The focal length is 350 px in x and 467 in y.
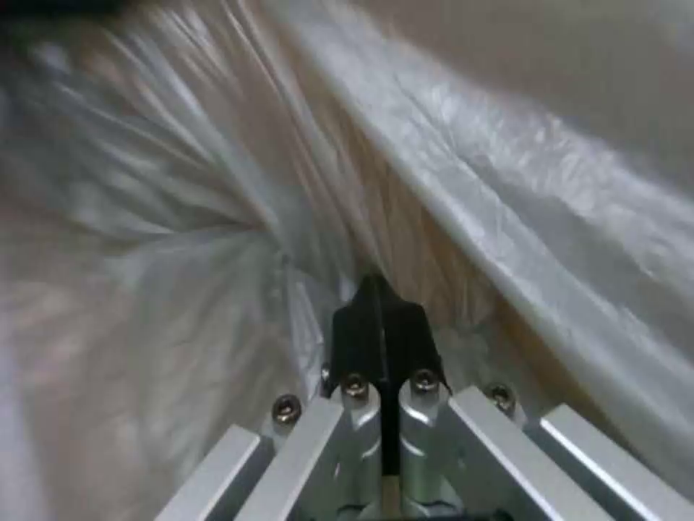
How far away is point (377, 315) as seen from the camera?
11.4 centimetres

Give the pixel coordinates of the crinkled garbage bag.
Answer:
(507,202)
